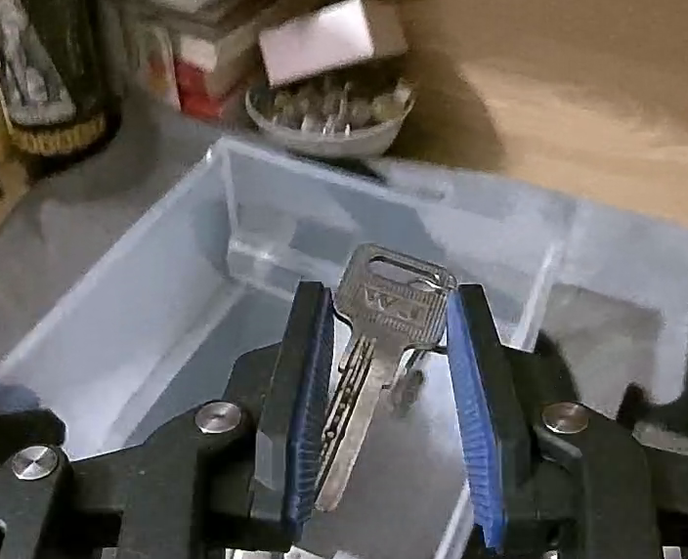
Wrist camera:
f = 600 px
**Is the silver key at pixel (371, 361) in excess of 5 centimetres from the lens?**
yes

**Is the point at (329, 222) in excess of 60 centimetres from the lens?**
no

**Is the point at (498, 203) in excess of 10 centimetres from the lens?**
yes

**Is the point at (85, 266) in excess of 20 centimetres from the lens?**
yes

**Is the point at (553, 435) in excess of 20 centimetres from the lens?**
no

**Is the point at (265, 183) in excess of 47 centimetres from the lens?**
no

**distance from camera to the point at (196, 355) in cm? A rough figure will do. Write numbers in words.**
twenty-eight centimetres

